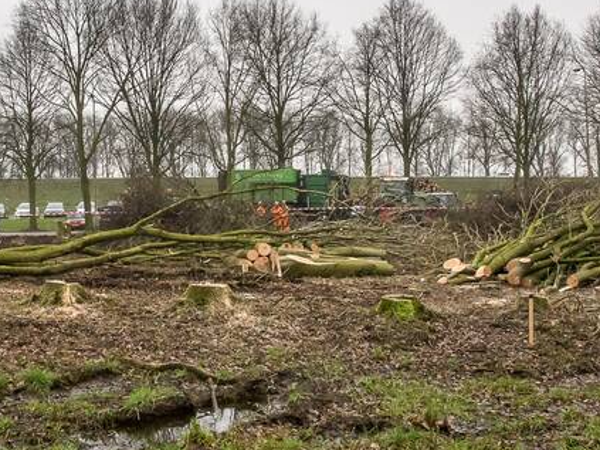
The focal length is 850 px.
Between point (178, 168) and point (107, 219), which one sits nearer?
point (107, 219)

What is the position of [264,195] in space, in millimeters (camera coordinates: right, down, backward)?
(-1399, -1137, -32312)

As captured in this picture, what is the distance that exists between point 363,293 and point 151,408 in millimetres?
8057

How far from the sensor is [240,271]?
16766 millimetres

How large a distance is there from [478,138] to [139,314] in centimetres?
3313

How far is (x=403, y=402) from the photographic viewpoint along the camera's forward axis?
724 cm

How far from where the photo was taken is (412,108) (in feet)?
128

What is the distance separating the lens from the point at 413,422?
664 cm

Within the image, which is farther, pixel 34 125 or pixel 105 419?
pixel 34 125

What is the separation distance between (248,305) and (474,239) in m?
8.16

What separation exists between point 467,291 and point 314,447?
9575 millimetres

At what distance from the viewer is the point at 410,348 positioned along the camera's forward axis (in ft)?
31.6

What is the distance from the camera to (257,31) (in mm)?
37297

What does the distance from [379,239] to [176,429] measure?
15316 millimetres

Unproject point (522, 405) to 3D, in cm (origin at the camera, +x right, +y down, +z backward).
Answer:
(180, 148, -728)

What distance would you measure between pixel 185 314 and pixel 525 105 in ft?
90.6

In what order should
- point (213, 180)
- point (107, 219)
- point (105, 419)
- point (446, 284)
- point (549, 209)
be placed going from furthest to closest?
point (213, 180)
point (107, 219)
point (549, 209)
point (446, 284)
point (105, 419)

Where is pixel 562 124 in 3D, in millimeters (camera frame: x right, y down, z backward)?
(12643, -4935, -43381)

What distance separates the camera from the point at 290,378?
26.8ft

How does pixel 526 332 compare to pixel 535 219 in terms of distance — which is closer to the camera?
pixel 526 332

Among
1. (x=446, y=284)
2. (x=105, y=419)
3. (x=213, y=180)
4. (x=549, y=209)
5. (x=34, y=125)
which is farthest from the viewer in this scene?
(x=213, y=180)

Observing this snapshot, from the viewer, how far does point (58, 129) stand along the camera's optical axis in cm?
3457

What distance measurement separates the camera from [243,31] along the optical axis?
1474 inches
